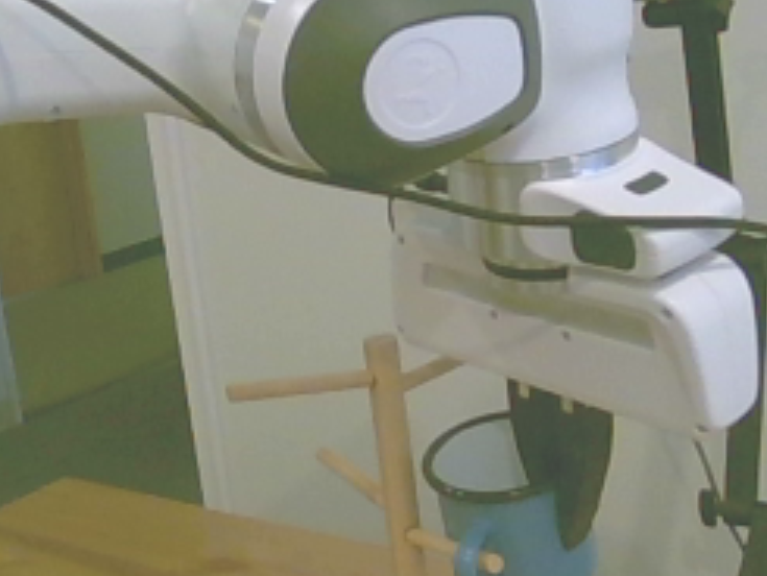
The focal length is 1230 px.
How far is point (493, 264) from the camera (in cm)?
57.2
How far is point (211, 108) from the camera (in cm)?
55.3
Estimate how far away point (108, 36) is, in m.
0.537
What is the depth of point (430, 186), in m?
0.624
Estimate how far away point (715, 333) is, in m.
0.508
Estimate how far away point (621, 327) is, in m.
0.544
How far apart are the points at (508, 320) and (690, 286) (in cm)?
10.7
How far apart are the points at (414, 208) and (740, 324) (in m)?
0.184
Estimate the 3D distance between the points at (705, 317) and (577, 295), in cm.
6.6
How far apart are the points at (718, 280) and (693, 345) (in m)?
0.030
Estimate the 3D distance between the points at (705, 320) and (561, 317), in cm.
7.7
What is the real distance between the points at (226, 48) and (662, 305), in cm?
21.0
